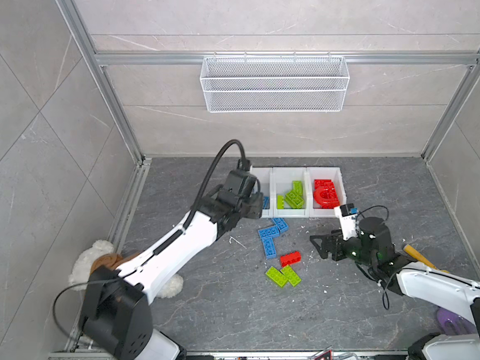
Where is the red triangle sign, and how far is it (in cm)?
(327, 357), 76.9 cm
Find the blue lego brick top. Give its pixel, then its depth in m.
(282, 225), 1.006 m
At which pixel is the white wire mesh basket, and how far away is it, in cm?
(321, 88), 89.9 cm
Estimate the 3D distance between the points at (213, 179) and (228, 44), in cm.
48.2
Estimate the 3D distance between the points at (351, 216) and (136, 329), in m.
0.551
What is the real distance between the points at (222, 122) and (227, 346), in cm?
74.9
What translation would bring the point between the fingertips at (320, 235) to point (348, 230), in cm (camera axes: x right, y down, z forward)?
5.7, -2.8, -8.9
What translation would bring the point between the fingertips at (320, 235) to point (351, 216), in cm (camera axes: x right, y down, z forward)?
6.4, -6.7, -9.7
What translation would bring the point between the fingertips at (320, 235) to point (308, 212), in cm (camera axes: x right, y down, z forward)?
-2.0, -5.4, 12.8
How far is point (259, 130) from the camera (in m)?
1.173
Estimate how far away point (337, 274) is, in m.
0.915
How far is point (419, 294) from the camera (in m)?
0.598
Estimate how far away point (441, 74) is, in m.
0.998
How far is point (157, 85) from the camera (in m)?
1.019
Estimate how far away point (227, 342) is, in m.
0.798
